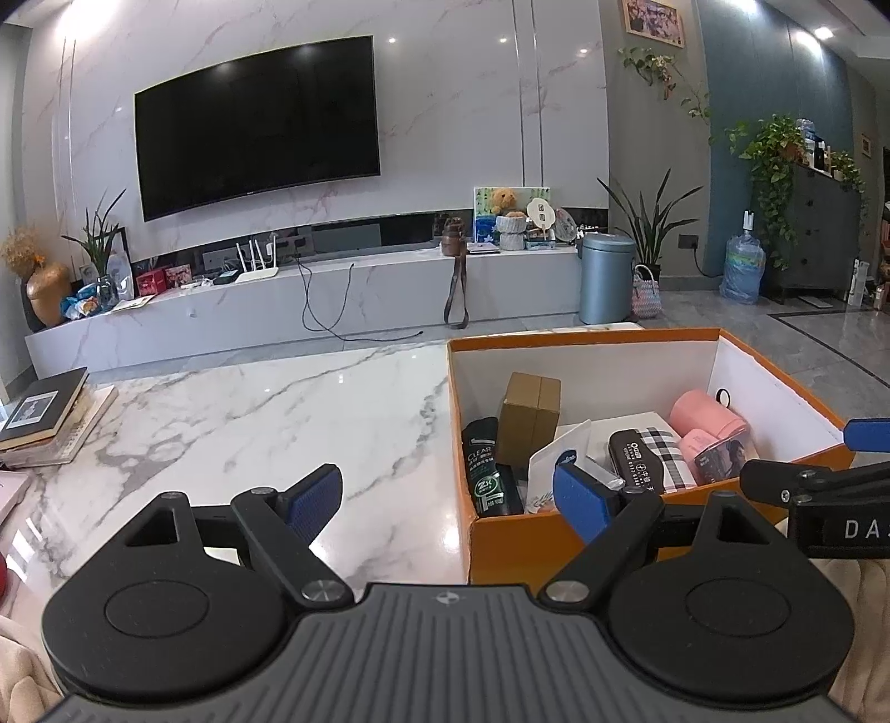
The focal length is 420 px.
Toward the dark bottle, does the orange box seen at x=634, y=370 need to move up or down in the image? Down
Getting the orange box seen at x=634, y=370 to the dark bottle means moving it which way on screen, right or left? Left
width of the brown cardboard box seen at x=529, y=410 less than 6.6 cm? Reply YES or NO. YES
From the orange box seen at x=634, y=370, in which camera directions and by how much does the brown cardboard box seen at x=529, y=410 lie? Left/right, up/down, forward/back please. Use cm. 12.4 cm left, 3.0 cm down and 8.1 cm back
